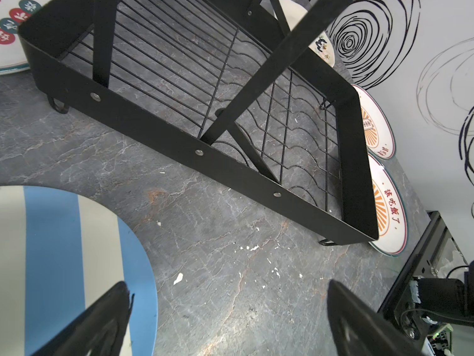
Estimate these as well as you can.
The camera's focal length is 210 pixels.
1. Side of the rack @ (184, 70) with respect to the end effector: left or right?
left
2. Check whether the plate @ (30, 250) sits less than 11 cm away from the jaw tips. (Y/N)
N
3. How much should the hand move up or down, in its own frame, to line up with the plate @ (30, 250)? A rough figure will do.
down 4 cm
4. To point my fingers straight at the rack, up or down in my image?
up
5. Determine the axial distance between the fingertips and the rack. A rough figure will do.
26 cm
